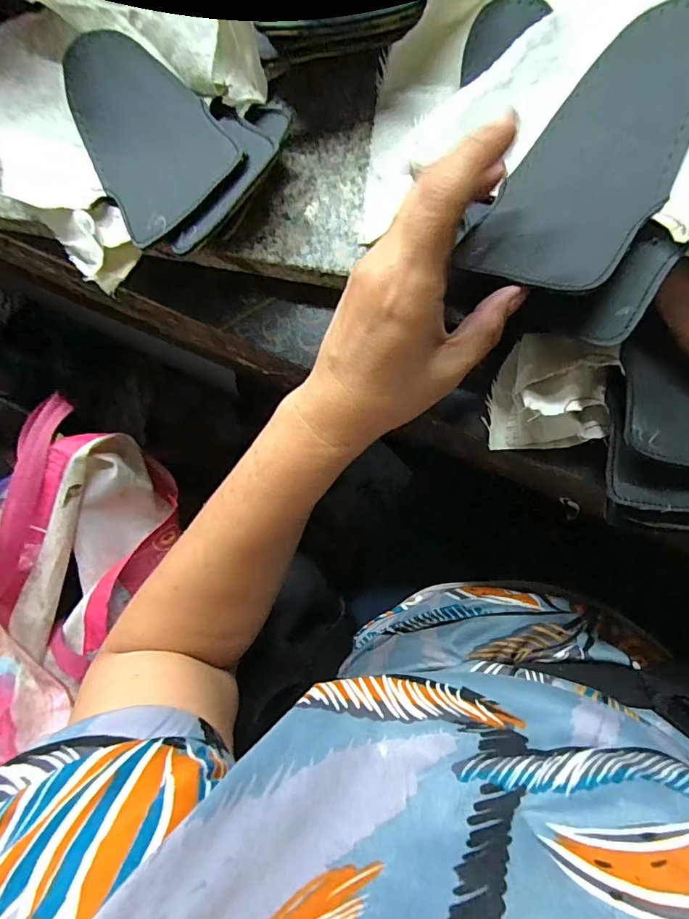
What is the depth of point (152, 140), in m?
0.27
